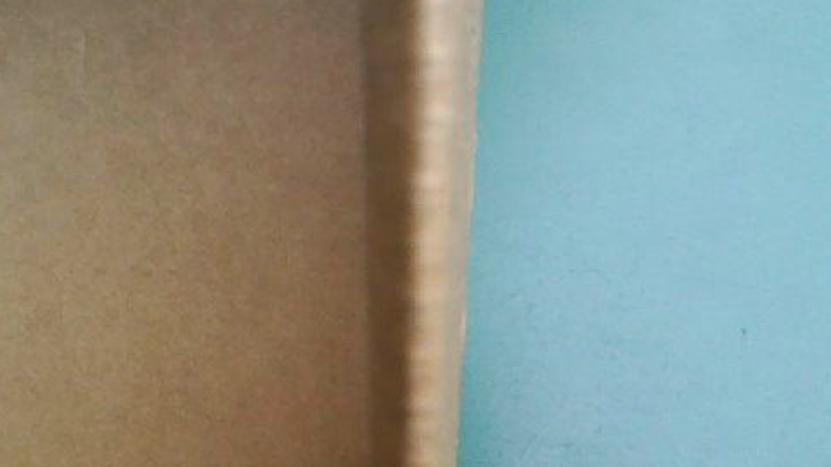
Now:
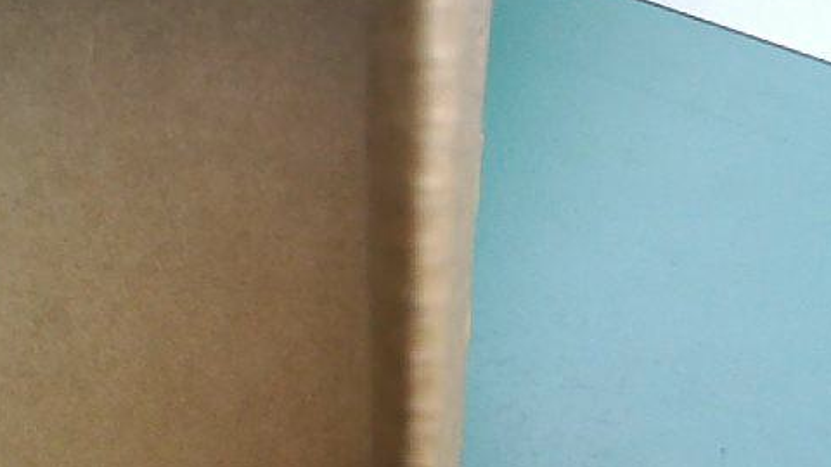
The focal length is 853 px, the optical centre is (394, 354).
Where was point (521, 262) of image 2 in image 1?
[528, 139]
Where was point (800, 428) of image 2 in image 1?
[828, 307]
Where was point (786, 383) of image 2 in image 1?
[814, 259]
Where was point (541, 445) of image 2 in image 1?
[550, 335]
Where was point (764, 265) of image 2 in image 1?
[792, 133]
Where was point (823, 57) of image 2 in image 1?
out of view
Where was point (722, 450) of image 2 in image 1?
[743, 333]
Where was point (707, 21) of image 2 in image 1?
out of view
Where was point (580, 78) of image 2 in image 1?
out of view
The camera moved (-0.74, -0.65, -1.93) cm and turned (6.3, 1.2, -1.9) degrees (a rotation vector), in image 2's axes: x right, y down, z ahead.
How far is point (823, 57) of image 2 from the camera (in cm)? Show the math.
In image 1: out of view, so can't triangulate
Depth by eye ≈ 44.0 cm
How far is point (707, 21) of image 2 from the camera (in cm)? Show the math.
In image 1: out of view, so can't triangulate
Depth by eye ≈ 45.1 cm
